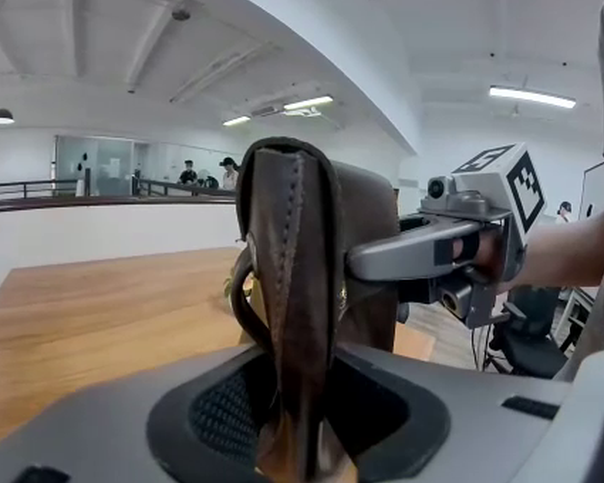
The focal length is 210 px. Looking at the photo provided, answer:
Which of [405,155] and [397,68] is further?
[405,155]

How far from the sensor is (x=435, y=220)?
0.17 meters

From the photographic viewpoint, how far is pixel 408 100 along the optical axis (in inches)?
115.31

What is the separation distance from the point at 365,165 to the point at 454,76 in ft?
8.21

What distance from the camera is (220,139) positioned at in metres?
6.21

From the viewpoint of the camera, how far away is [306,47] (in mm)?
1239

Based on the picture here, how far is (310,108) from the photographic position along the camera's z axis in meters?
4.05

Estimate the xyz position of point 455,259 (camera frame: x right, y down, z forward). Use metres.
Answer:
(0.115, 0.014, 0.143)

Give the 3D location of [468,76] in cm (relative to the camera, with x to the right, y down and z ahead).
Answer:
(266.2, -257.1, 237.2)

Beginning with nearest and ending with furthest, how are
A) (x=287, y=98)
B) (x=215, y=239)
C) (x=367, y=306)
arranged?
(x=367, y=306) < (x=215, y=239) < (x=287, y=98)

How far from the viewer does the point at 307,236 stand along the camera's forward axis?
77 mm

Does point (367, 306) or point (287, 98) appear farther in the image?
point (287, 98)

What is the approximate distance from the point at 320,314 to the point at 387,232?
10.1 centimetres

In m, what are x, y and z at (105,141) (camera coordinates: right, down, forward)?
(-5.354, -2.723, 4.219)

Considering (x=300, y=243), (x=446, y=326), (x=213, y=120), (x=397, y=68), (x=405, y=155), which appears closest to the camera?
(x=300, y=243)

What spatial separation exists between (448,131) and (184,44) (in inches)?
204.87

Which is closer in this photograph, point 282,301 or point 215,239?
point 282,301

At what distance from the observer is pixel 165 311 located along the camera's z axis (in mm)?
483

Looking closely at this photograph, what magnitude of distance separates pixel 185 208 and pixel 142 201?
0.19 metres

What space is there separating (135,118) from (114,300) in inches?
254.98

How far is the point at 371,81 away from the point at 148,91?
5.88 m

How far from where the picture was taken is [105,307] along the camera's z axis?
0.42 m

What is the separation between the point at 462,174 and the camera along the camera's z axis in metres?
0.17
